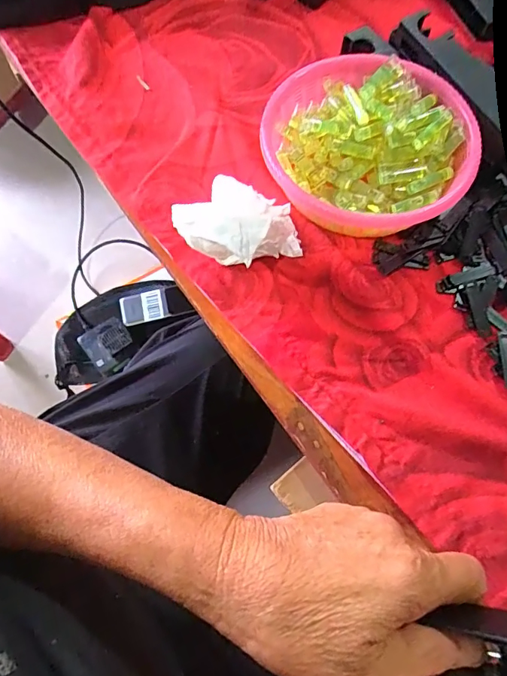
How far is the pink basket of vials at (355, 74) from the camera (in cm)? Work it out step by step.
Edges: (260, 145), (481, 145)
True span: about 18.8 cm
Span in the image = 481 - 260 = 221 px
Focal length: about 450 px
Depth = focal length * true span / span in the image = 450 * 18.8 / 221 = 38.3 cm
